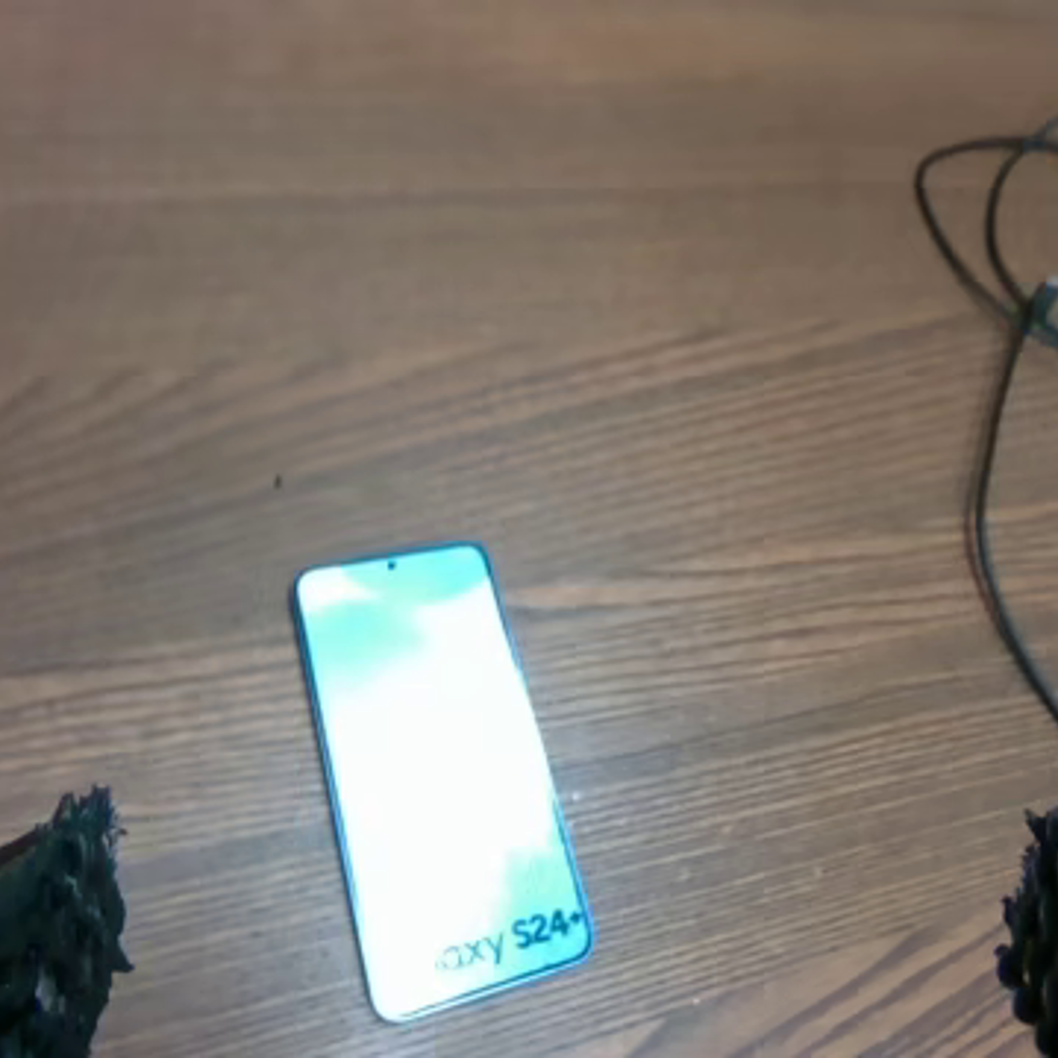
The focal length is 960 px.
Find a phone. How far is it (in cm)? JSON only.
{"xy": [468, 900], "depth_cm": 32.0}
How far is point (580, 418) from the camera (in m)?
0.429
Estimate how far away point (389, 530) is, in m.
0.380
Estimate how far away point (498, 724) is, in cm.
34.9
